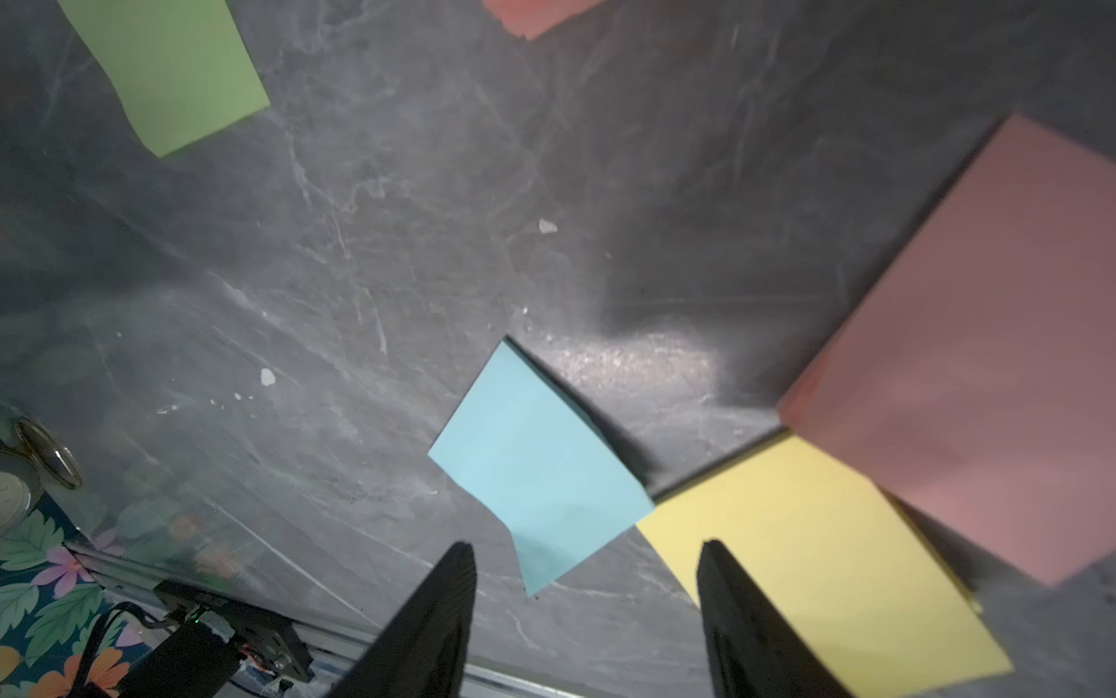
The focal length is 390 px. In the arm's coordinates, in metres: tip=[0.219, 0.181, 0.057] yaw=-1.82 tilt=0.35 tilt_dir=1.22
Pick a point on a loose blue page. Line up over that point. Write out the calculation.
Loose blue page: pixel (538, 466)
Going straight down, the gripper lands at: (627, 432)
Gap right in the picture: about -0.035 m
Gap up in the picture: about -0.022 m
Picture right, in the arm's axes = (cos(yaw), sin(yaw)) = (cos(-1.82), sin(-1.82)) = (-0.247, -0.969)
Picture up, in the arm's axes = (-sin(yaw), cos(yaw)) = (0.969, -0.247)
Move = gap right * picture right + gap up * picture up = -0.035 * (-0.247, -0.969) + (-0.022) * (0.969, -0.247) = (-0.013, 0.039) m
Target = tip + move = (0.219, 0.181) + (-0.013, 0.039) = (0.206, 0.220) m
Length of the move = sqrt((-0.013)^2 + 0.039^2) = 0.041 m
Lined up to begin with (within 0.02 m)? 0.041 >= 0.02, so no
